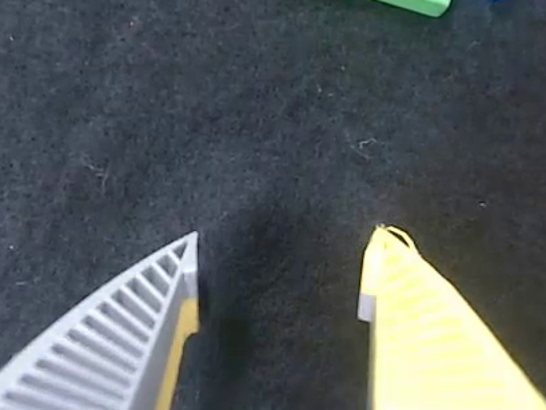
How far does the camera sit from the point at <315, 39>? Say it as you would aloud. Answer: Fourteen centimetres.
How far does the camera sit from the point at <491, 367>? Say it as you would aloud. Answer: Nine centimetres.
How far does the camera sit from the point at <259, 115>? Say it as you would aloud. Answer: Fourteen centimetres.
